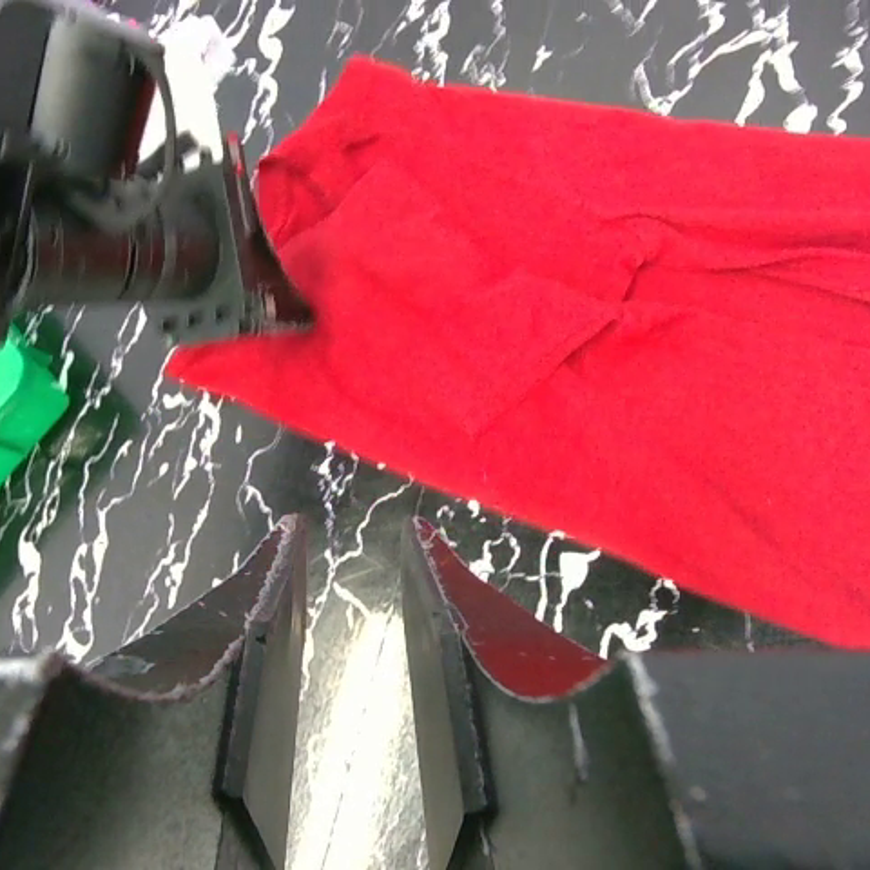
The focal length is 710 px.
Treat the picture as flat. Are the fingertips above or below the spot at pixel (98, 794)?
above
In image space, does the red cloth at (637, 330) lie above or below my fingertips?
above
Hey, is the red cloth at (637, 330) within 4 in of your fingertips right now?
no
